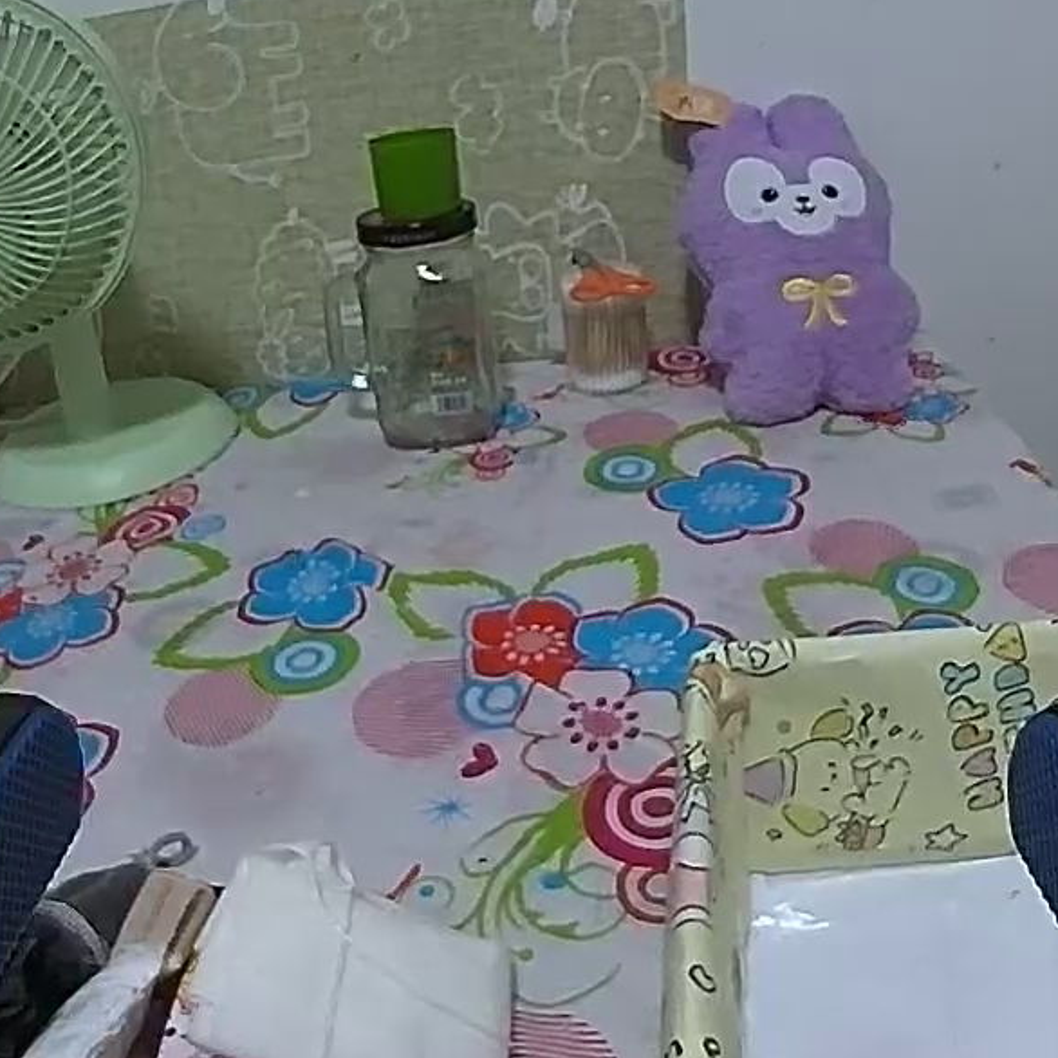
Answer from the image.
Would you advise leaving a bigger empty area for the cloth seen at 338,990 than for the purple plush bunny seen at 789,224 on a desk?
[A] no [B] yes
A

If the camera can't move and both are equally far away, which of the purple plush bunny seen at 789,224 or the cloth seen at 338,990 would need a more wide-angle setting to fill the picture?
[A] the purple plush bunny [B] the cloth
A

